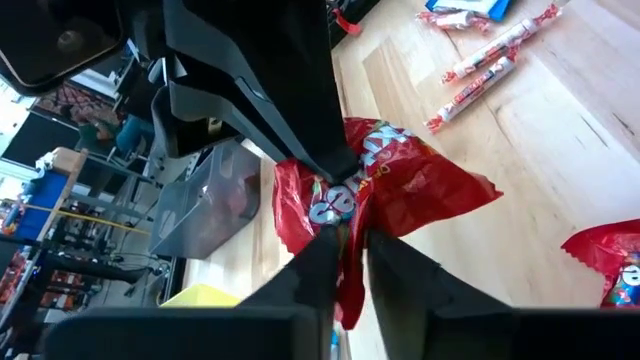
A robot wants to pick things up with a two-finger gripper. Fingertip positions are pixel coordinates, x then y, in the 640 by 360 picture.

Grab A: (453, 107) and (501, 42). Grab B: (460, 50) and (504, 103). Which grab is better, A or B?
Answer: B

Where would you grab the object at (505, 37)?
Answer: [[458, 58], [497, 95]]

